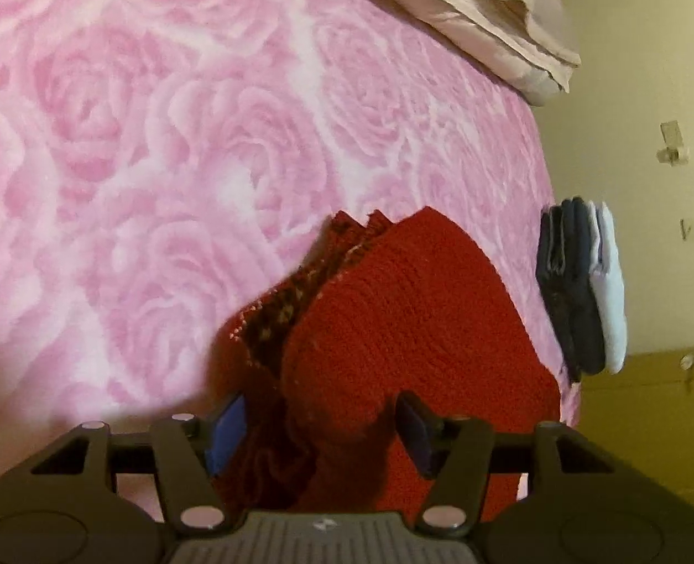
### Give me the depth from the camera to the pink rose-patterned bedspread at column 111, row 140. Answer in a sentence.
The distance from the camera to the pink rose-patterned bedspread at column 111, row 140 is 14.9 cm.

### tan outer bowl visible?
no

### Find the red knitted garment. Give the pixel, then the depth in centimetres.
column 404, row 322, 16.7 cm

